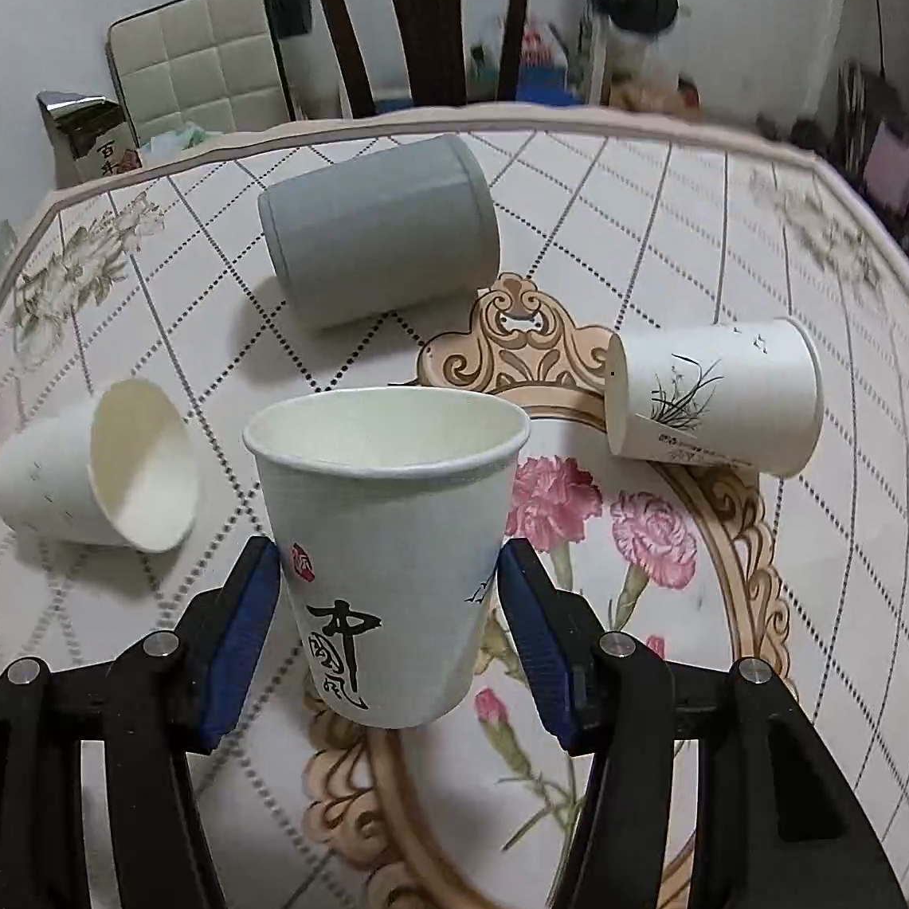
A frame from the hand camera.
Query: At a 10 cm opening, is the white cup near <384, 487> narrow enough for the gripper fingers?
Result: Yes.
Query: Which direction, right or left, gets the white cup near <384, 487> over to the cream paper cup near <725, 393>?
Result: Right.
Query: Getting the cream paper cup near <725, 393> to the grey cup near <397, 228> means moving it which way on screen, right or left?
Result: Left.
